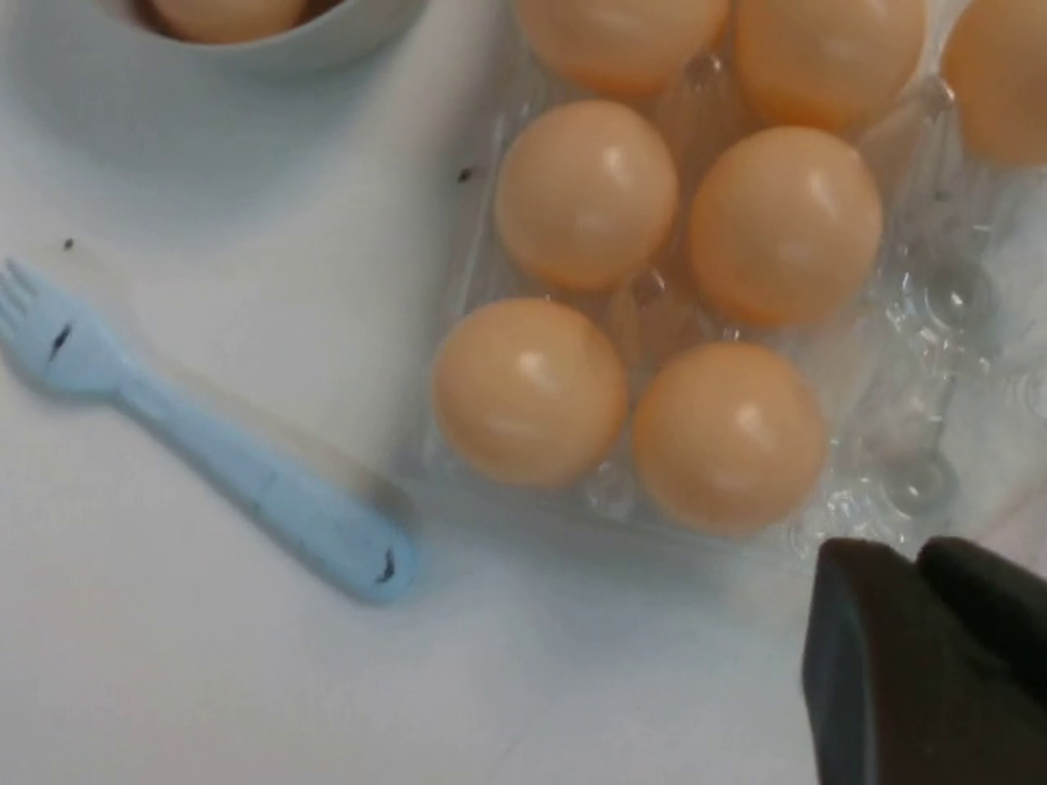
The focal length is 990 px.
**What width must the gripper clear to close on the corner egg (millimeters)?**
43

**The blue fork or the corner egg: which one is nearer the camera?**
corner egg

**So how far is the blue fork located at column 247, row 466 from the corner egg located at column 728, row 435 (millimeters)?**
164

